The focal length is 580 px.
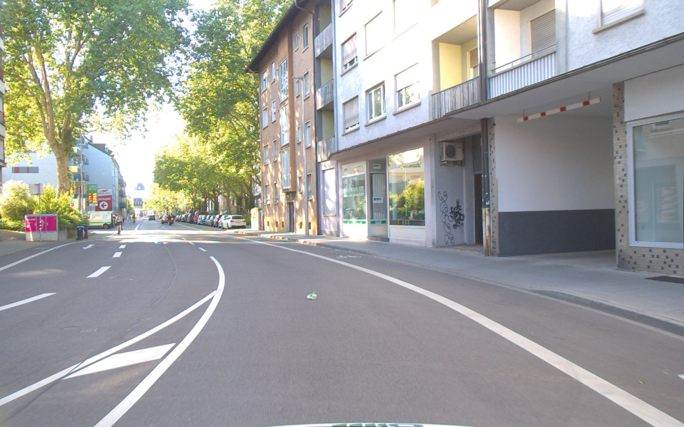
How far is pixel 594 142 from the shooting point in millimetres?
17372

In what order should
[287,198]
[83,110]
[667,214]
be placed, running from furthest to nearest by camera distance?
[83,110], [287,198], [667,214]

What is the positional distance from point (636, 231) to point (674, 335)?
17.6 feet

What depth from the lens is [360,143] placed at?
77.2ft

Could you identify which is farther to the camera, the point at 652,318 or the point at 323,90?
the point at 323,90

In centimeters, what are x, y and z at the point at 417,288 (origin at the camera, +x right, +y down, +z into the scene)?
(128, 138, 1059)

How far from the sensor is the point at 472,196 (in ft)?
65.1

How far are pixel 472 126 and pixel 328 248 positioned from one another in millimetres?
6937

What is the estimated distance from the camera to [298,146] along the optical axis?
118 feet

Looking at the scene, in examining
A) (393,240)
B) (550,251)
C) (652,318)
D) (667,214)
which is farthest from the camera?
(393,240)

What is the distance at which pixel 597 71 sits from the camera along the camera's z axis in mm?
11464

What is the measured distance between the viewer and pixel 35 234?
40543 millimetres

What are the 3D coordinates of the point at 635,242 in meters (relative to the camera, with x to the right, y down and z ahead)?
(5.88, 0.64, 11.75)

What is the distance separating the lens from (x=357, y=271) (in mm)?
13467

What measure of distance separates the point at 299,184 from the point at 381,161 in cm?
1152

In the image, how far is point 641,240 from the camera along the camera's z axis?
38.0ft

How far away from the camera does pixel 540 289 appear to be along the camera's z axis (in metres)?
10.5

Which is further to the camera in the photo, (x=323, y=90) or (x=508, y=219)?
(x=323, y=90)

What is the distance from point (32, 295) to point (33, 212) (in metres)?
42.1

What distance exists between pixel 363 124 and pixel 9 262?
14.9 metres

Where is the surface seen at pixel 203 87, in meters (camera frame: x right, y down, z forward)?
(-13.43, -10.92, 53.64)

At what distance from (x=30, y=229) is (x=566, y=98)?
3818cm

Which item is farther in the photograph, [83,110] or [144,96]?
[144,96]
